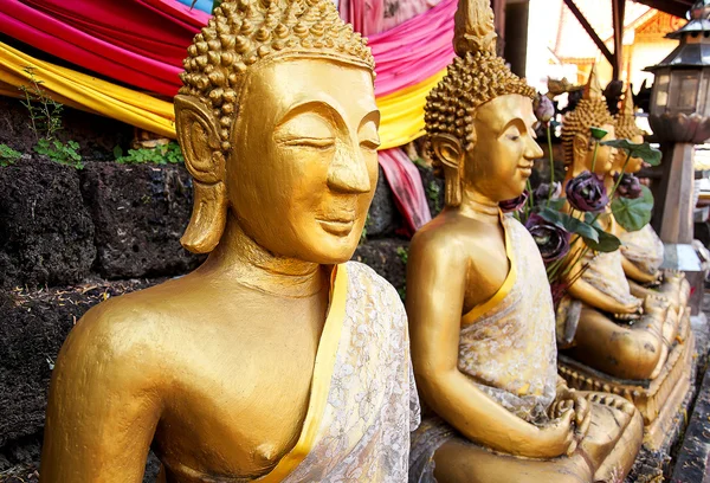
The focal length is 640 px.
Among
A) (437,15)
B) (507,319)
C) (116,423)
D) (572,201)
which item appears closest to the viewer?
(116,423)

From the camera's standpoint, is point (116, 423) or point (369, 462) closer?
point (116, 423)

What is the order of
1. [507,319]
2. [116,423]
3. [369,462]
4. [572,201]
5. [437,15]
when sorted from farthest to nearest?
[437,15] → [572,201] → [507,319] → [369,462] → [116,423]

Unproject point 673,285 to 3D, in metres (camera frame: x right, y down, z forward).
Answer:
(2.10, 0.29, 4.23)

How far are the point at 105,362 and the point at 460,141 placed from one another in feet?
4.56

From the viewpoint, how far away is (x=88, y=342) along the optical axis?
1063mm

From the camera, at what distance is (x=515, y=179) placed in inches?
81.1

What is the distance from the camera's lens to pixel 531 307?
2082 millimetres

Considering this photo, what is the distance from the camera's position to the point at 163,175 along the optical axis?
217 centimetres

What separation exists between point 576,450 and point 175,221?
149 cm

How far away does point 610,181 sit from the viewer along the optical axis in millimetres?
3715

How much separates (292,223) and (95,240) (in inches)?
43.6

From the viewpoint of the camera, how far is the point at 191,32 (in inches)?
86.9

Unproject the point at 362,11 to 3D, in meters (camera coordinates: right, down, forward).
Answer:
(0.04, -1.09, 3.04)

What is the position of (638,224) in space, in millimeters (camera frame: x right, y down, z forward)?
(1291, -78, 2934)

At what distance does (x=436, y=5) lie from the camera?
3.54 m

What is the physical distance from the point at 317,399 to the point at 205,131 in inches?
21.5

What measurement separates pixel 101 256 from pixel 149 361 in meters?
1.08

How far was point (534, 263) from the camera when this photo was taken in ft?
7.03

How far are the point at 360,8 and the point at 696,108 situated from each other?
9.97 ft

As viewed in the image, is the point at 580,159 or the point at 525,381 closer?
the point at 525,381

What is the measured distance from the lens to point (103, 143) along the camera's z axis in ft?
7.31

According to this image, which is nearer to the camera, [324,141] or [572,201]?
[324,141]
